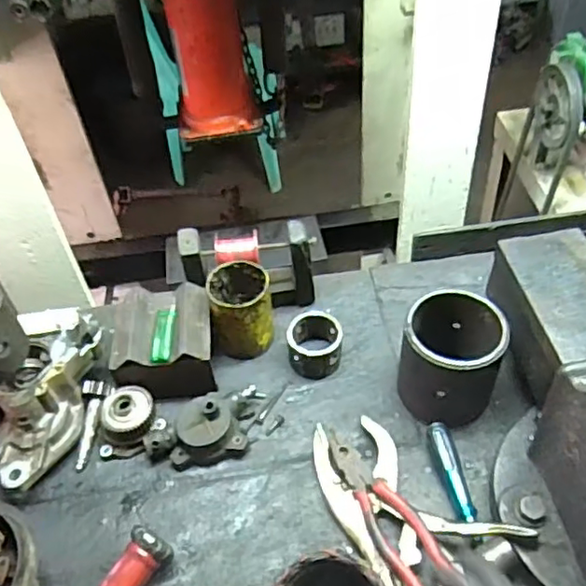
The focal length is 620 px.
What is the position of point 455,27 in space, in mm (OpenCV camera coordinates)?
(206, -335, 779)

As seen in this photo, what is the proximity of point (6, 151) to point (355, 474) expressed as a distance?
24.63 inches

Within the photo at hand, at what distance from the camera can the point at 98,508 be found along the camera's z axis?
27.63 inches

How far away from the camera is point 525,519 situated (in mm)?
610

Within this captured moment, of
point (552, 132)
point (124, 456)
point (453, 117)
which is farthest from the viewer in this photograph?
point (552, 132)

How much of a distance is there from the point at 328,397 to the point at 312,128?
7.424ft

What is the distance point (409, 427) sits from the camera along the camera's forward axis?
0.736m

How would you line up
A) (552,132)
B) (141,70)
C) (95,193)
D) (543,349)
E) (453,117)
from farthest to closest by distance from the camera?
(141,70) → (95,193) → (552,132) → (453,117) → (543,349)

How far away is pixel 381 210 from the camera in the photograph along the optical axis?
1348mm

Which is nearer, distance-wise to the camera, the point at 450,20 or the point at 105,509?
the point at 105,509

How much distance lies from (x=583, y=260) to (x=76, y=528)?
641 millimetres

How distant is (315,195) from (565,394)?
6.900ft

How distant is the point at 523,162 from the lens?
116.3cm

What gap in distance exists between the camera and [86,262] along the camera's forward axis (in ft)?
4.440

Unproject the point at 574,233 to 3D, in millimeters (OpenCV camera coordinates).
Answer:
(332, -70, 729)

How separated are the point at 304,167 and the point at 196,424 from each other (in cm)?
207.7

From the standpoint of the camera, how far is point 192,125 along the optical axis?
0.955 meters

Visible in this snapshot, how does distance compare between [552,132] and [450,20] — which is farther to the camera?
[552,132]

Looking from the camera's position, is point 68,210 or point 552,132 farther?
point 68,210

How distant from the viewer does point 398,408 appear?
75.8cm

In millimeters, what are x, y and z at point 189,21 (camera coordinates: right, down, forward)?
(-141, -370, 842)

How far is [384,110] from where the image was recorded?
1178 mm

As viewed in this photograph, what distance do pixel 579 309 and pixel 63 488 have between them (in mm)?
608
